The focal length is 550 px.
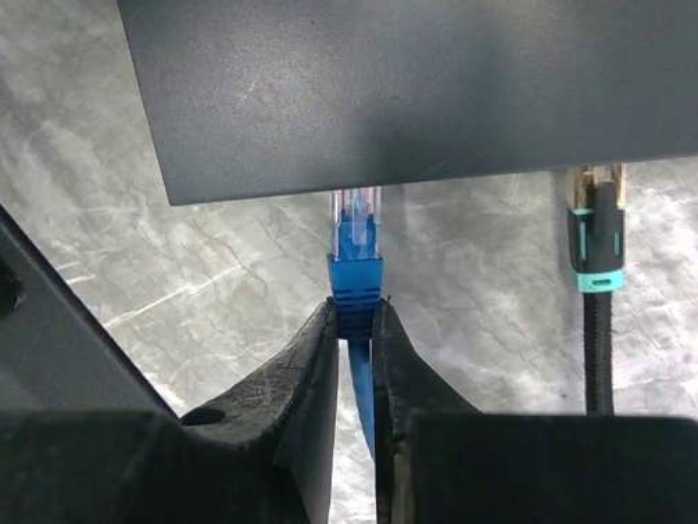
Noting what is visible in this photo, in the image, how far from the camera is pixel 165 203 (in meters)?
0.158

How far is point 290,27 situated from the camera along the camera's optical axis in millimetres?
112

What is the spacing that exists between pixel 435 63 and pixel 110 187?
3.92 inches

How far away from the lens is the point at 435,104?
11.4 cm

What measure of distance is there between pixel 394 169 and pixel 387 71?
2.1cm

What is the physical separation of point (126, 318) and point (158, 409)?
3.5 centimetres

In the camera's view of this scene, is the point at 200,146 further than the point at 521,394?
No

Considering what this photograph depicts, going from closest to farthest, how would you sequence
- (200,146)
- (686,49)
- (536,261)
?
(686,49) < (200,146) < (536,261)

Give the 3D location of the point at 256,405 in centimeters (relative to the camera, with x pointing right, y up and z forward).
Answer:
(-1.3, -2.1, 8.0)

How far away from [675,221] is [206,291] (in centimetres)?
13.4

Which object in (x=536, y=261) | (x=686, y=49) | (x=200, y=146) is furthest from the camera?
(x=536, y=261)

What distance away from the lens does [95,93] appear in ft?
0.484

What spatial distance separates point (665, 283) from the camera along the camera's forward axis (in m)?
0.148

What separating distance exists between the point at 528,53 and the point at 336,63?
0.040m

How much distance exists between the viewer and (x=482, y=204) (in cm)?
14.6

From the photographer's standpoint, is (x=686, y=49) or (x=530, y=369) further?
(x=530, y=369)

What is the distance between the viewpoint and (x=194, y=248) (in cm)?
16.3

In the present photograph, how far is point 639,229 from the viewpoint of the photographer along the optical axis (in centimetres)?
14.2

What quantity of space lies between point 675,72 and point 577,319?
0.075m

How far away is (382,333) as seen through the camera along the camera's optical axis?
0.384 feet

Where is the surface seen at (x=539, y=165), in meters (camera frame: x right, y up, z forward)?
(0.041, 0.021, 0.115)

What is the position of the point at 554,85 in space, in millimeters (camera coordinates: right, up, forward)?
(43, 37, 111)

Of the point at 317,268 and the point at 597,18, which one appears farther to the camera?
the point at 317,268
